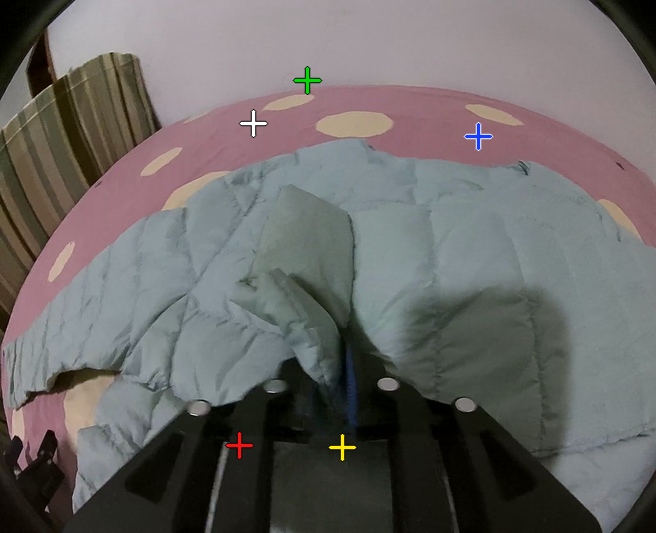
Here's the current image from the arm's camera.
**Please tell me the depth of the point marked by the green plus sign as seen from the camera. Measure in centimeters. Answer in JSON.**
{"estimate_cm": 51.0}

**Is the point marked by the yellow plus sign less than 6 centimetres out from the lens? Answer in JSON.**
{"estimate": false}

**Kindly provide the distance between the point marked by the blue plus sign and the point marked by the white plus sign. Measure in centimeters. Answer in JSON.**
{"estimate_cm": 37.3}

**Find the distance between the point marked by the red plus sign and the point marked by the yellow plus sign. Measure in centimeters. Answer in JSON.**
{"estimate_cm": 5.3}

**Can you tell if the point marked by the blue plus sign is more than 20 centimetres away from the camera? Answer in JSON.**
{"estimate": true}

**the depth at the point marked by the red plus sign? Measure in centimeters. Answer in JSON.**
{"estimate_cm": 4.8}

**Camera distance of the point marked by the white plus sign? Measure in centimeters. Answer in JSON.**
{"estimate_cm": 38.3}

